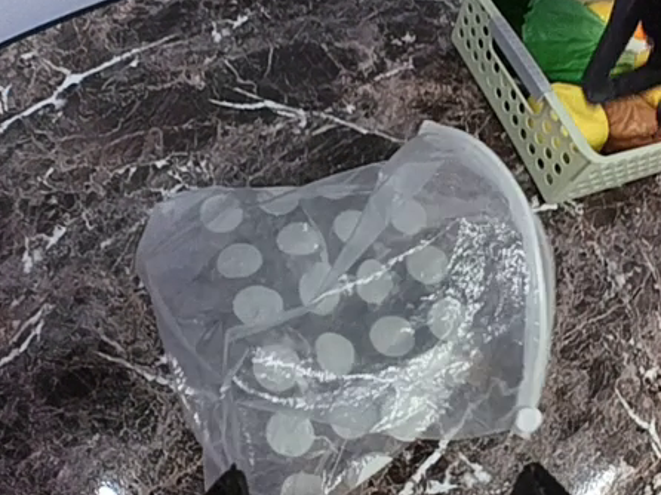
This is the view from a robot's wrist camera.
Suppose the light green slotted basket near x=546, y=154 gets flicked horizontally so it crosses the whole picture before leaving. Does it go right or left? left
If the light green slotted basket near x=546, y=154 swapped spots with whatever lies at the centre of the frame, would the light green slotted basket near x=546, y=154 head right or left? left
